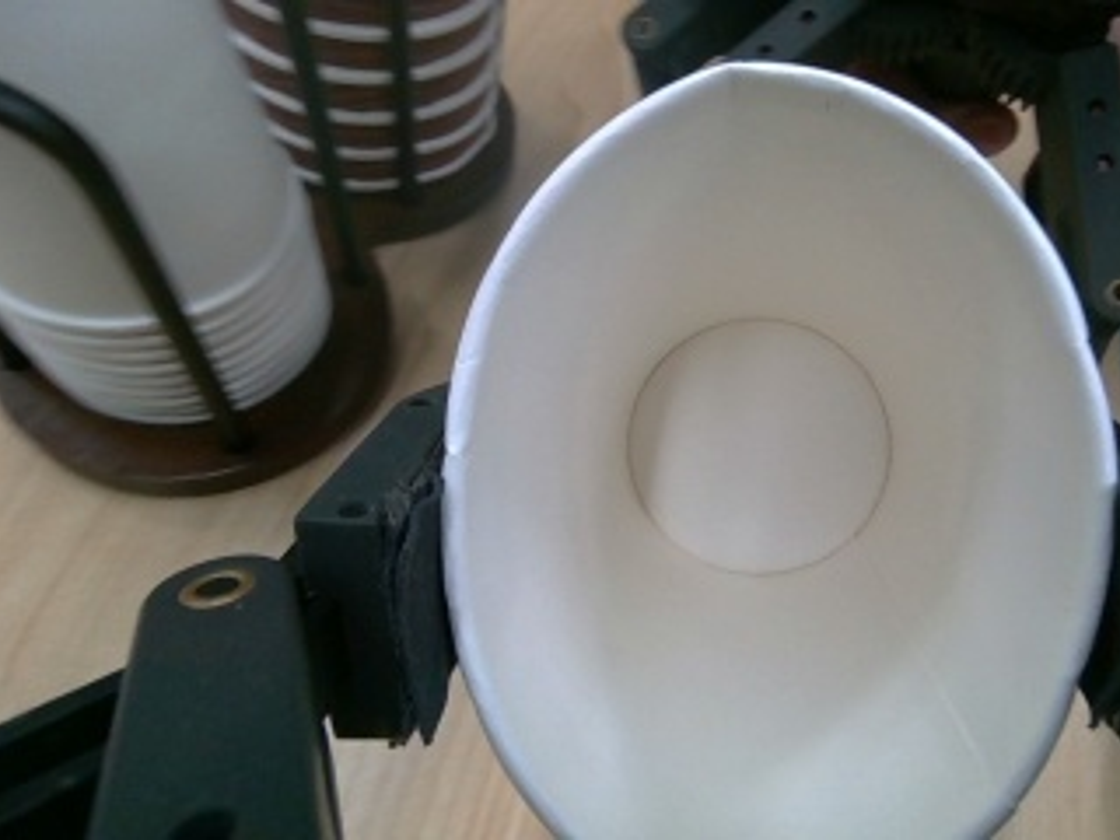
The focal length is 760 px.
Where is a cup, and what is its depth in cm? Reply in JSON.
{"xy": [782, 456], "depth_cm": 13.3}
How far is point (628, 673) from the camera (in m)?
0.092
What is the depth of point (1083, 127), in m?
0.140
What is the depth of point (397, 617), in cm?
7.0
